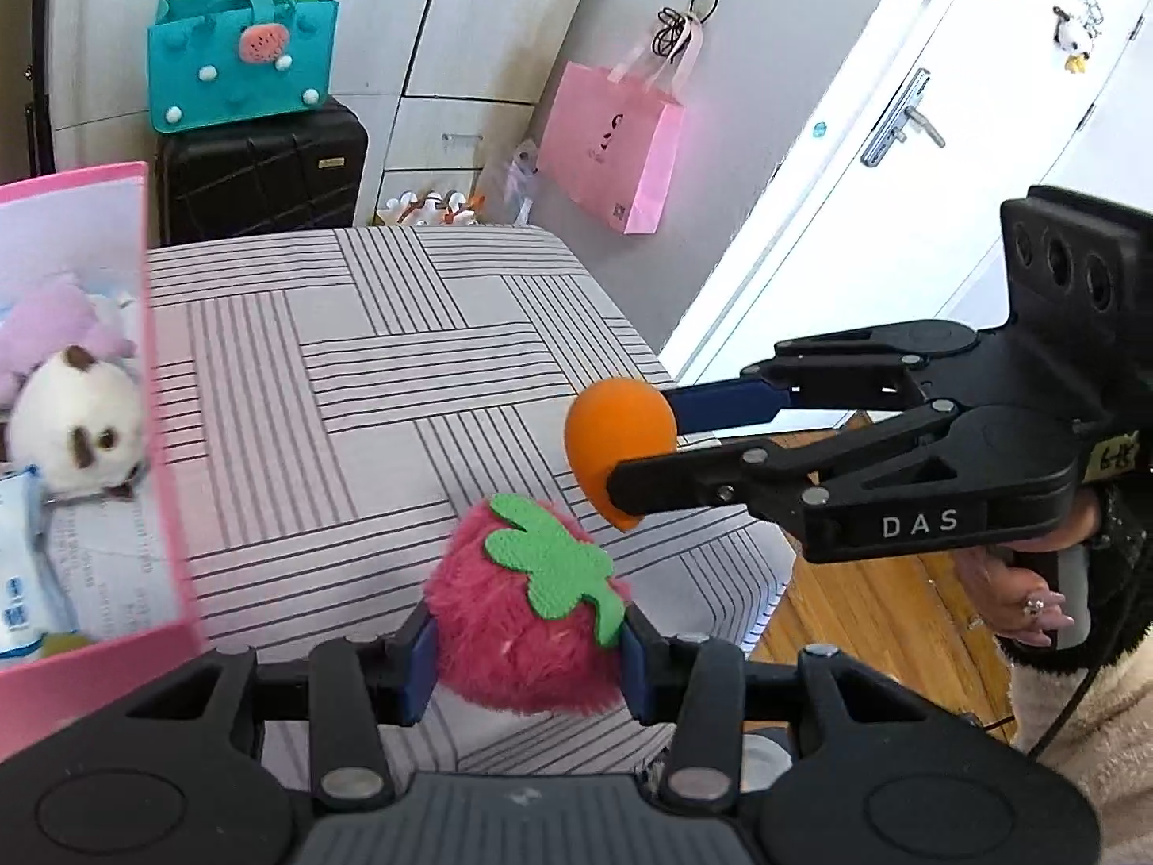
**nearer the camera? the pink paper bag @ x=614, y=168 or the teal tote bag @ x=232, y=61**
The teal tote bag.

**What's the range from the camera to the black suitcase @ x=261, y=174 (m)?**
It's 0.783 meters away.

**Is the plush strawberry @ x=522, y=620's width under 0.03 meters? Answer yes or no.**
No

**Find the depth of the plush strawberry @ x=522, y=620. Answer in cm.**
The depth is 13.4 centimeters.

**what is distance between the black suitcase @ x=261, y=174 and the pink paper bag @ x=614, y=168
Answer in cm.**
It comes to 60.3 centimeters.

